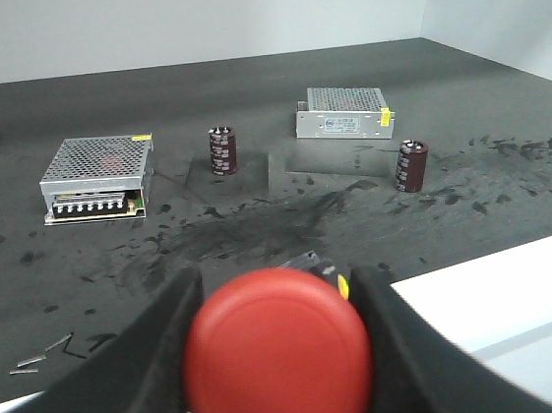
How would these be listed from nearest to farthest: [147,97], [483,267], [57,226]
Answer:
1. [483,267]
2. [57,226]
3. [147,97]

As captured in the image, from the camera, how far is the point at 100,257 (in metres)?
0.445

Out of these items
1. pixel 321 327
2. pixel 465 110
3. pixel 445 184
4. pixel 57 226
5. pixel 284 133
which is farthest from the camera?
pixel 465 110

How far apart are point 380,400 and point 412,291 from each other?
291 mm

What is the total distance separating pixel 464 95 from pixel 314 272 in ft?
2.458

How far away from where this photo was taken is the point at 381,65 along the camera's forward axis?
3.144ft

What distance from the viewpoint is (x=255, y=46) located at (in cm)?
101.6

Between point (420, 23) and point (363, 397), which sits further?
point (420, 23)

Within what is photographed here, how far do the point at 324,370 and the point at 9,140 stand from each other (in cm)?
69.1

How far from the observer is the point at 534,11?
868 mm

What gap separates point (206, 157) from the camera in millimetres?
615

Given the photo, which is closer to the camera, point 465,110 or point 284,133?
point 284,133

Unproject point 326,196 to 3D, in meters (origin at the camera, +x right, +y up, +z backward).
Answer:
(0.055, 0.011, -0.533)

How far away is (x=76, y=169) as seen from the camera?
1.662 feet

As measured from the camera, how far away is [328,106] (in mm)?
657

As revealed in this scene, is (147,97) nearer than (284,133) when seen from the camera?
No

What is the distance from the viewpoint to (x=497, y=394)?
69 mm

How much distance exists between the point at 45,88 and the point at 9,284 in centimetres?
54.4

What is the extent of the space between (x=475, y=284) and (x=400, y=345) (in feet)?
1.064

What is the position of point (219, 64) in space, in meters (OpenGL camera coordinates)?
(-0.113, 0.287, -0.969)

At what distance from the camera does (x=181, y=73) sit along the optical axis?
918 millimetres

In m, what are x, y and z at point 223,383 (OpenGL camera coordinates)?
(-0.010, -0.034, -0.096)

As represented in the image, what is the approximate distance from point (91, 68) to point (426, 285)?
785mm
